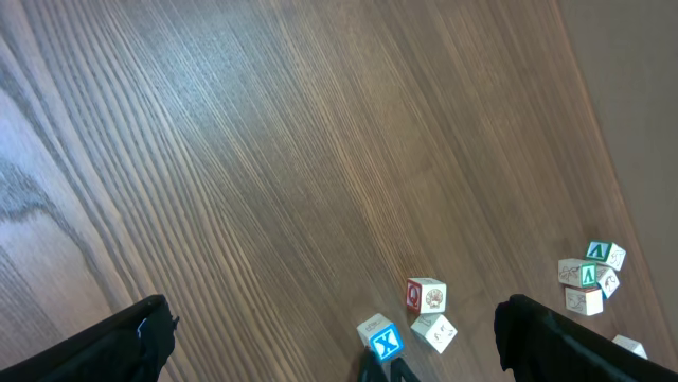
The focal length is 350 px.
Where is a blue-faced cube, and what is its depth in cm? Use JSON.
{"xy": [377, 330], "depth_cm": 33.5}
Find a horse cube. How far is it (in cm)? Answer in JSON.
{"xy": [427, 291], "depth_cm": 35.0}
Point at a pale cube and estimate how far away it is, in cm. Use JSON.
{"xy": [583, 298], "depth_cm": 43.9}
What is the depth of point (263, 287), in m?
0.323
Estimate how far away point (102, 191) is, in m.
0.279
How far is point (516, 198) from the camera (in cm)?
43.4
